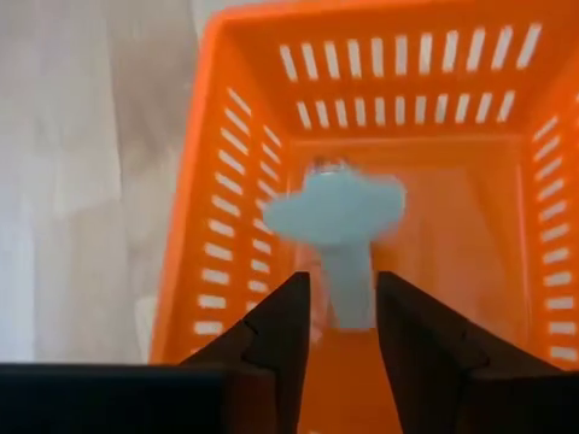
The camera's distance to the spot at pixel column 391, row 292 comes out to 9.0 cm.
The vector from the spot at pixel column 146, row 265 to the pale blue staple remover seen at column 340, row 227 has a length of 10.0 cm.
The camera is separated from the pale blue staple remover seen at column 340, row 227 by 9.7 cm.
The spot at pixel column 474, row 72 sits 12.0 cm from the camera.
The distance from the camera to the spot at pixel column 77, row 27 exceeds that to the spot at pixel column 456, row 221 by 7.6 cm.
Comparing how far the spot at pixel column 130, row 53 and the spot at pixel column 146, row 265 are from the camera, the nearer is the spot at pixel column 146, row 265.
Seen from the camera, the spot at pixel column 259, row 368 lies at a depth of 5.7 cm.
